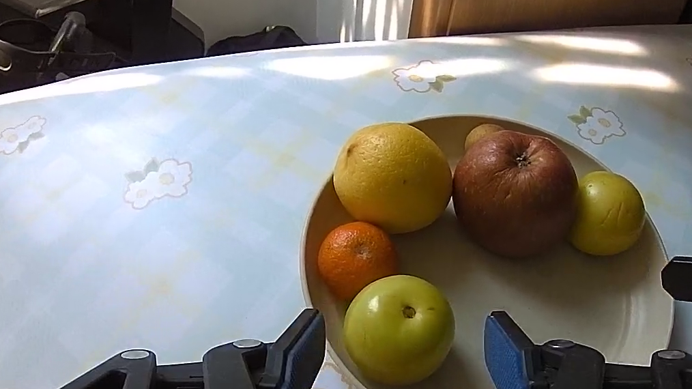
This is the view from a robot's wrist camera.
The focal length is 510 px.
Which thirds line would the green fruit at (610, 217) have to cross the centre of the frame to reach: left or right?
left
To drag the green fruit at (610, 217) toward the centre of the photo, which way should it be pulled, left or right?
left
